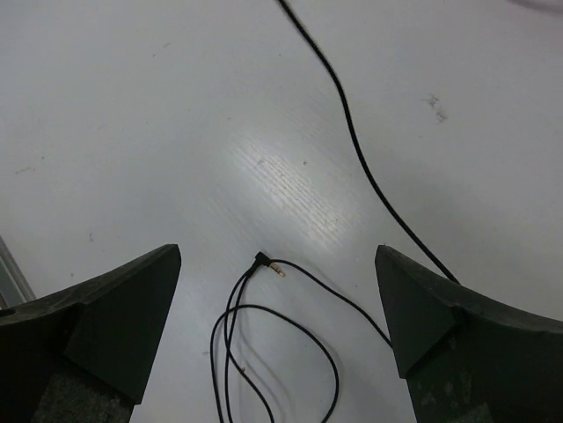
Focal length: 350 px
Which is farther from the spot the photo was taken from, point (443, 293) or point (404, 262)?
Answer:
point (404, 262)
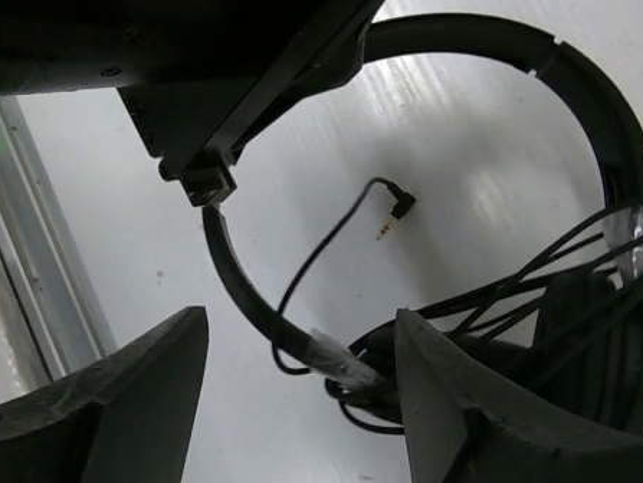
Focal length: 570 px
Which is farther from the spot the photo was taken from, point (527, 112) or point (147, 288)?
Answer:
point (147, 288)
